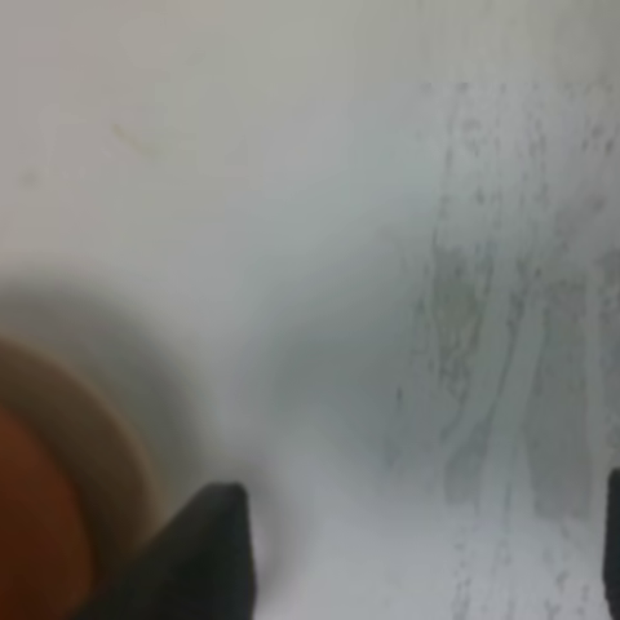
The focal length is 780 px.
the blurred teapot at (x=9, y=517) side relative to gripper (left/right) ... left
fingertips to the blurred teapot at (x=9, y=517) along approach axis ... 35 millimetres
